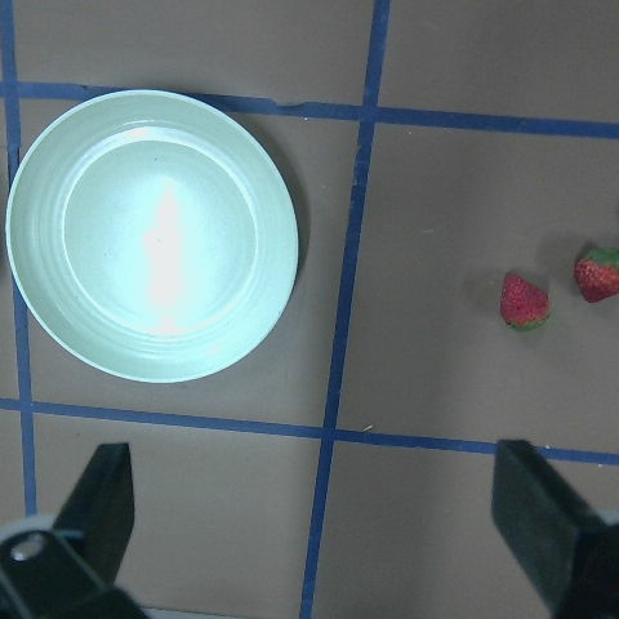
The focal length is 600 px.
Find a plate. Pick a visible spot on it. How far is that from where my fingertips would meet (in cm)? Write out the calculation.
Where the fingertips would meet: at (311, 453), depth ≈ 15.9 cm
Plate: at (152, 231), depth ≈ 41.8 cm
Ahead = object depth − fingertip depth = 41.8 − 15.9 = 25.9 cm
Right of the fingertips ≈ -9.1 cm
Down from the fingertips ≈ -9.1 cm
Straight-line distance = √(ahead² + right² + down²) = √(25.9² + (-9.1)² + (-9.1)²) = 28.9 cm
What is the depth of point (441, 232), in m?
0.41
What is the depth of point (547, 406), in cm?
45.0
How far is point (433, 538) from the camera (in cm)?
49.1
